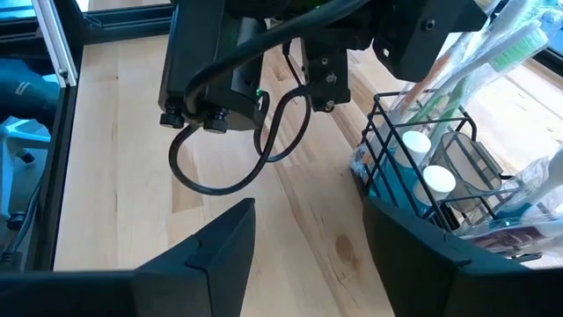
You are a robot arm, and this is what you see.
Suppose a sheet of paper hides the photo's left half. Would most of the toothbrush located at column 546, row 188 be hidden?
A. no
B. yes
A. no
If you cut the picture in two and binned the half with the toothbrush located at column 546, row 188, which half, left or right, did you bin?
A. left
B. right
B. right
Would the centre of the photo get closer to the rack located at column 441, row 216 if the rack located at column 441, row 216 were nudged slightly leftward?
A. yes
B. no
A. yes
